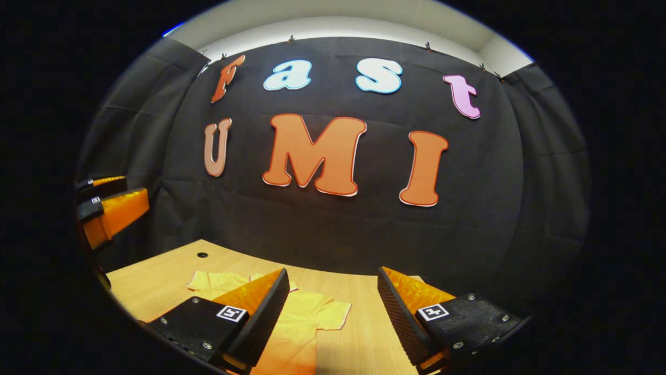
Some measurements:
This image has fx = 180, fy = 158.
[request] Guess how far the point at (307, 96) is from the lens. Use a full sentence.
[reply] The point at (307, 96) appears at a camera distance of 59.4 centimeters.
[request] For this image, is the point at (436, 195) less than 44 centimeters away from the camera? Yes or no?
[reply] no
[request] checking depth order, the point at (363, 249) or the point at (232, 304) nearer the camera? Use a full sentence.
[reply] Of the point at (363, 249) and the point at (232, 304), the lower depth value goes to the point at (232, 304).
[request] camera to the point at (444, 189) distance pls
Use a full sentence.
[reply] From the lens, the point at (444, 189) is about 57.5 centimeters away.
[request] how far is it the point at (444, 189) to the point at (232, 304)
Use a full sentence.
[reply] The straight-line distance between the point at (444, 189) and the point at (232, 304) is 70.5 centimeters.
